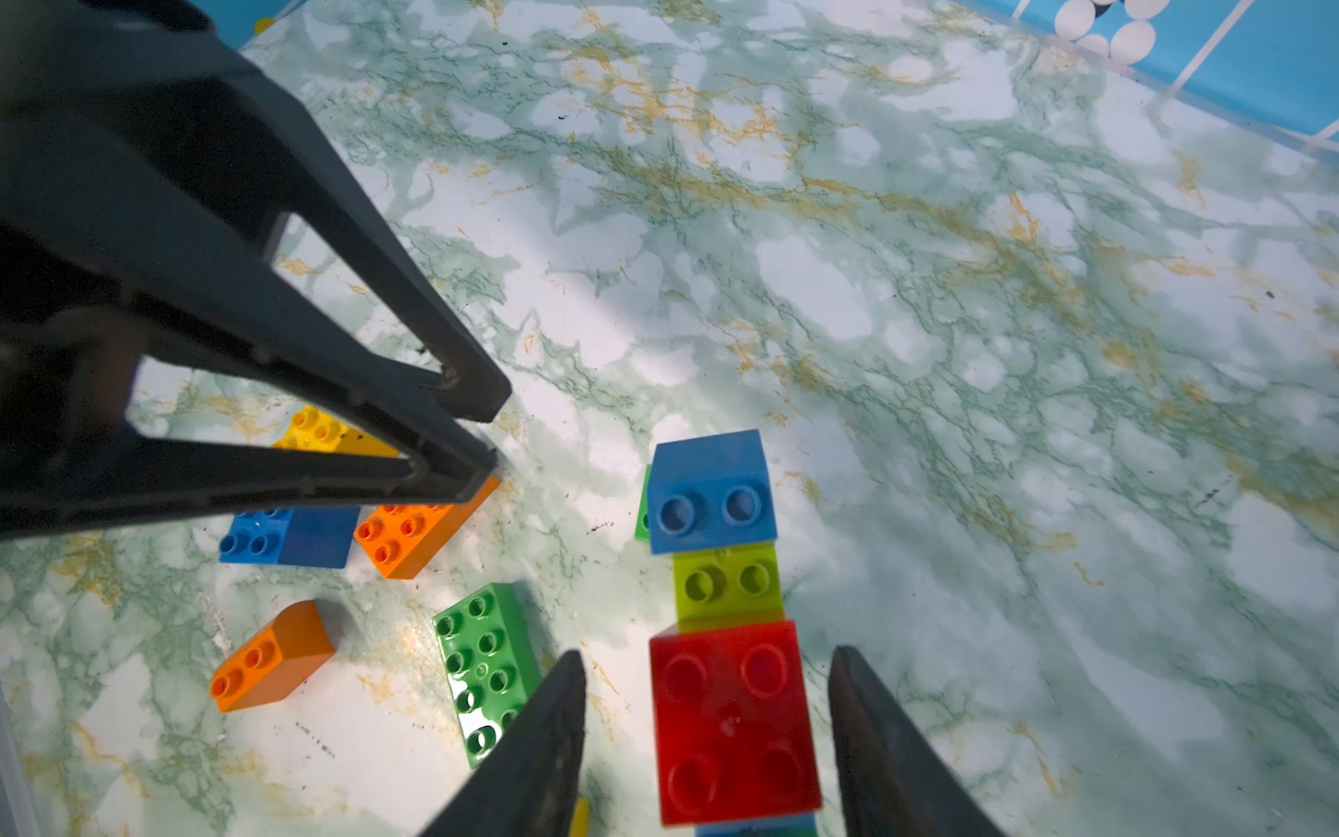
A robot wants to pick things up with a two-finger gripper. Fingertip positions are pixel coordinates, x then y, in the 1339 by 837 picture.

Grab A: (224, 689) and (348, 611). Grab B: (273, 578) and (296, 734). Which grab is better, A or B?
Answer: A

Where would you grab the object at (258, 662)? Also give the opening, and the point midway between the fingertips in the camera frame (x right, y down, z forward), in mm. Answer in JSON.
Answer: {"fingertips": [[258, 626], [319, 693]], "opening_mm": 50, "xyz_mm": [-199, 114, 228]}

